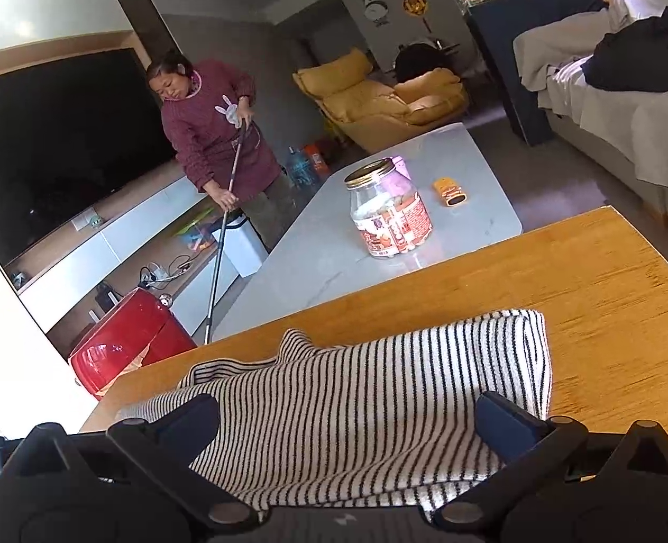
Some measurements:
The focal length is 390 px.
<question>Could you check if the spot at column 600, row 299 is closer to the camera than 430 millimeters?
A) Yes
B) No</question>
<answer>A) Yes</answer>
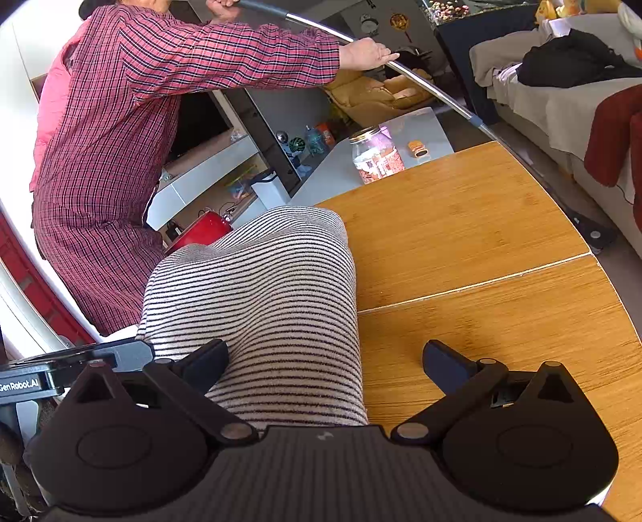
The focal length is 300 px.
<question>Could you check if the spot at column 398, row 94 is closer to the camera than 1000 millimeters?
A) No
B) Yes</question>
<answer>A) No</answer>
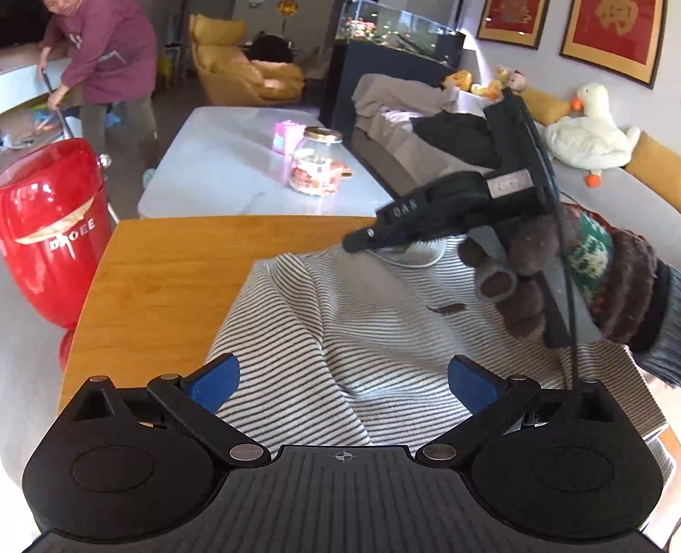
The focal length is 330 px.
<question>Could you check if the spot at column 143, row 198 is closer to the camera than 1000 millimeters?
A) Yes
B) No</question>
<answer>A) Yes</answer>
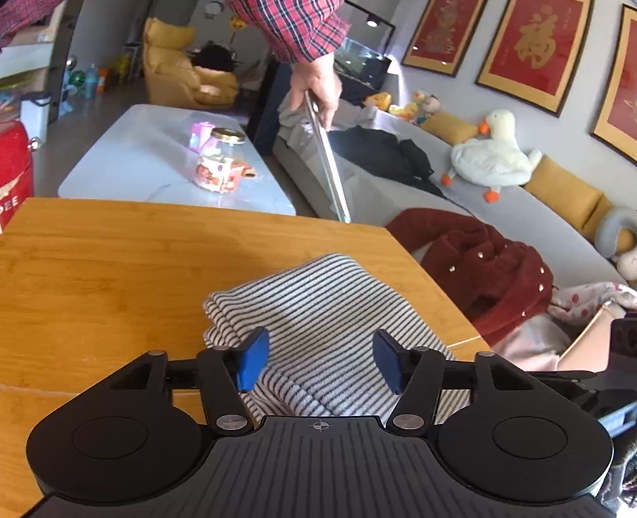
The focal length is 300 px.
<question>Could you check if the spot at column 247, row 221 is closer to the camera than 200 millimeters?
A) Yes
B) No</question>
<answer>B) No</answer>
